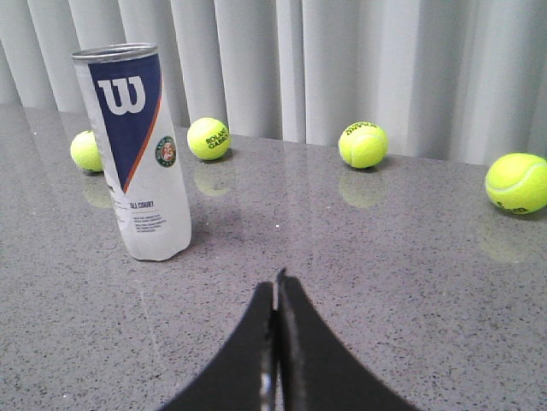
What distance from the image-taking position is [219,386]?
6.8cm

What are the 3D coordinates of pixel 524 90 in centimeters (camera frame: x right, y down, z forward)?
(33.1, -13.7, 55.4)

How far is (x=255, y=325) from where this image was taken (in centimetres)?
8.8

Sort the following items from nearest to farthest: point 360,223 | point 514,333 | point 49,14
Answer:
point 514,333
point 360,223
point 49,14

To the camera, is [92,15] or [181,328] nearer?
[181,328]

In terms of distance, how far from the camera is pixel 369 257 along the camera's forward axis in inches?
16.73

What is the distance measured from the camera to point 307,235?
0.469 meters

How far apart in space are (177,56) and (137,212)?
496mm

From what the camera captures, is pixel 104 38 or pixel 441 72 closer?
pixel 441 72

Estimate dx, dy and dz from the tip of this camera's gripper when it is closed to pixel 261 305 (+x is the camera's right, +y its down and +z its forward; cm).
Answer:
(-0.5, -0.7, -1.9)

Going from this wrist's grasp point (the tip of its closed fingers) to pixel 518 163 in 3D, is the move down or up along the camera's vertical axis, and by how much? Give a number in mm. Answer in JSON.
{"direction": "up", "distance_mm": 67}

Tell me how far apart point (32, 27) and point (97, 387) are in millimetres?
938

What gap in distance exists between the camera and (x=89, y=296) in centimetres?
40.1

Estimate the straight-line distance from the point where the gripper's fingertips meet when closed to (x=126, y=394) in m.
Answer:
0.238

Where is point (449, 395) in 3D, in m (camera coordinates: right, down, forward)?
(0.119, 0.132, 0.282)

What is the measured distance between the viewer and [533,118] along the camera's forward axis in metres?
0.571

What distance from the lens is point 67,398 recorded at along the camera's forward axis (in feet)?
0.988

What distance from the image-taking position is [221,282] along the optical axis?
405 mm

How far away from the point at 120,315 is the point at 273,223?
197 mm

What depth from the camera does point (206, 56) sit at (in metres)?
0.768

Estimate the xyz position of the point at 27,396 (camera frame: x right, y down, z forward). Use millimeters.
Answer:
(-175, 144, 304)

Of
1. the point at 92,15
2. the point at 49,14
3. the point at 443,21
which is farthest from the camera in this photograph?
the point at 49,14

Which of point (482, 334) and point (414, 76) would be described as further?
point (414, 76)

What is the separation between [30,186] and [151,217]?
0.340 meters

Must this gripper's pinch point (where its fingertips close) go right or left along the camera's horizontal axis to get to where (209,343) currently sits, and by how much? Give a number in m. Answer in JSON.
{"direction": "left", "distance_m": 0.052}

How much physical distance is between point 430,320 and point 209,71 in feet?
1.969

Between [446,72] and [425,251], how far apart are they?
0.302 m
